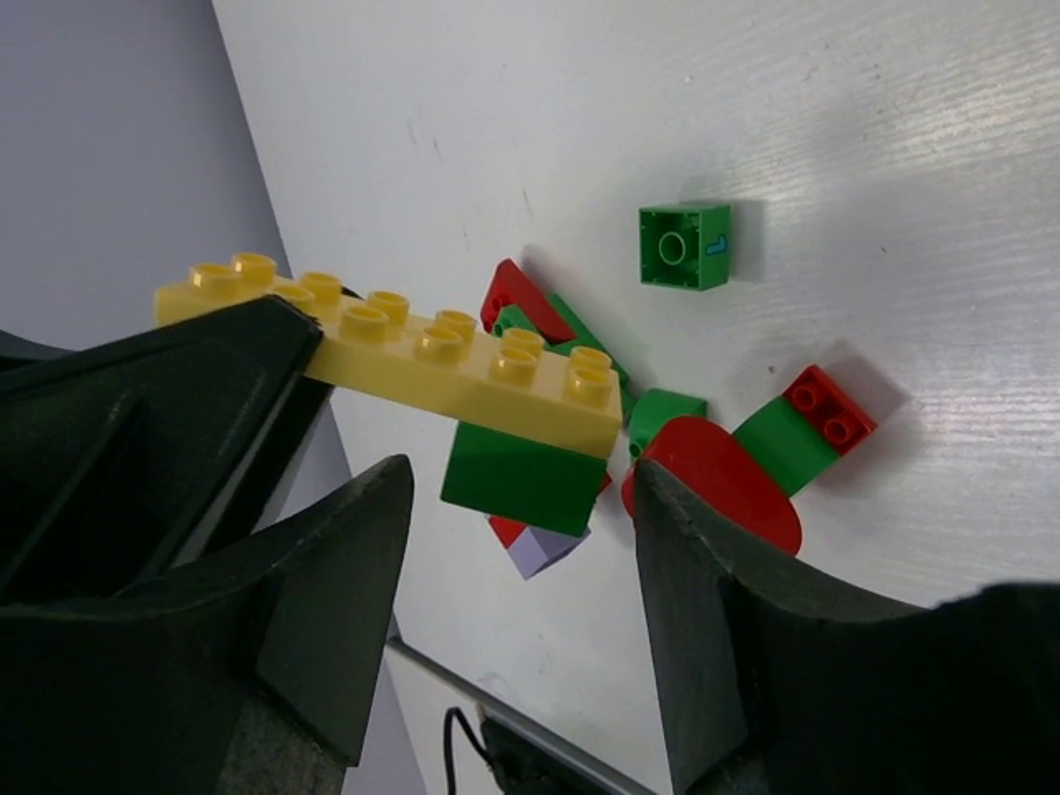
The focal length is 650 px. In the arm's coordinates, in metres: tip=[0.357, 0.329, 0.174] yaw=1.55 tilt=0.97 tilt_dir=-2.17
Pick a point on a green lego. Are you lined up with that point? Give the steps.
Green lego: pixel (522, 472)
Where the gripper would land if it went straight down: (519, 474)
Error right in the image ~ 0.012 m
Error up in the image ~ 0.009 m
Image right, in the arm's axes = (cos(yaw), sin(yaw)) = (cos(1.55), sin(1.55)) = (0.021, 1.000)
Image up, in the arm's axes = (-sin(yaw), cos(yaw)) = (-1.000, 0.021)
Move = error right * image right + error up * image up = 0.012 * (0.021, 1.000) + 0.009 * (-1.000, 0.021) = (-0.009, 0.012) m
New position = tip + move = (0.357, 0.329) + (-0.009, 0.012) = (0.348, 0.341) m
Length of the move = sqrt((-0.009)**2 + 0.012**2) = 0.015 m
Lined up (within 0.02 m)? 0.015 < 0.02, so yes
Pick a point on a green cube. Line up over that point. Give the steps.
Green cube: pixel (686, 244)
Where the gripper would land if it went straight down: (519, 474)
Error right in the image ~ -0.062 m, ignoring height (the point only appears right of the landing spot because of the viewpoint)
Error up in the image ~ 0.029 m
Image right, in the arm's axes = (cos(yaw), sin(yaw)) = (cos(1.55), sin(1.55)) = (0.021, 1.000)
Image up, in the arm's axes = (-sin(yaw), cos(yaw)) = (-1.000, 0.021)
Move = error right * image right + error up * image up = -0.062 * (0.021, 1.000) + 0.029 * (-1.000, 0.021) = (-0.030, -0.061) m
New position = tip + move = (0.357, 0.329) + (-0.030, -0.061) = (0.327, 0.268) m
Length of the move = sqrt((-0.030)**2 + (-0.061)**2) = 0.068 m
Lined up already (within 0.02 m)? 0.068 >= 0.02, so no
